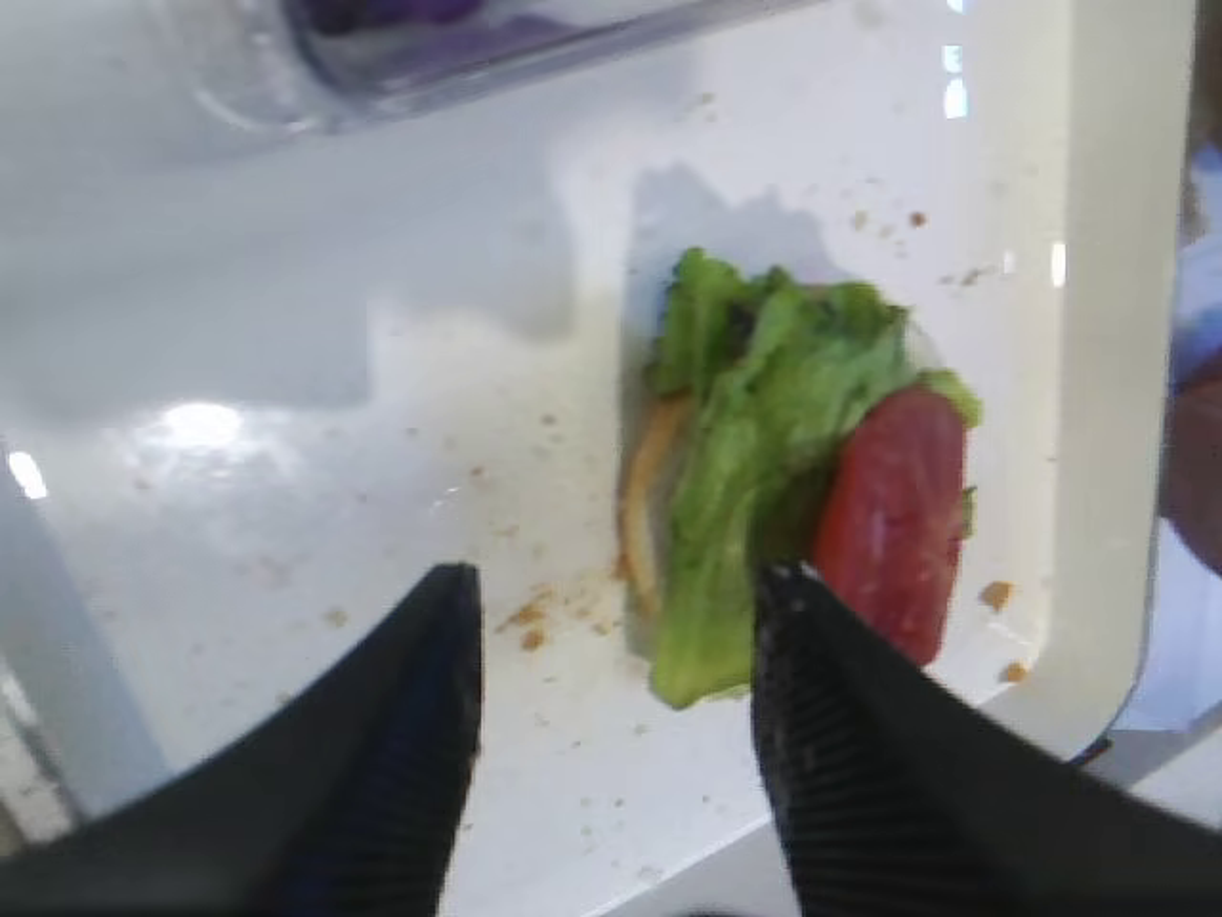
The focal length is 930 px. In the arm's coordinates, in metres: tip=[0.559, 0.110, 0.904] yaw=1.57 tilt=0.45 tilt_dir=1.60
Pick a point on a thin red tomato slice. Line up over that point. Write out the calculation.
Thin red tomato slice: at (888, 535)
Where the gripper would land: (458, 446)
Offset right in the image ≈ 0.070 m
Offset up in the image ≈ -0.015 m
Image right, in the arm's axes = (cos(yaw), sin(yaw)) = (cos(1.57), sin(1.57)) = (0.001, 1.000)
Image up, in the arm's axes = (-sin(yaw), cos(yaw)) = (-1.000, 0.001)
Move = offset right · image right + offset up · image up = 0.070 · (0.001, 1.000) + (-0.015) · (-1.000, 0.001) = (0.015, 0.070) m
Goal = tip + move = (0.559, 0.110) + (0.015, 0.070) = (0.574, 0.180) m
Distance to move = √(0.015² + 0.070²) = 0.072 m
Lined up to begin with (within 0.02 m)? 0.072 ≥ 0.02, so no
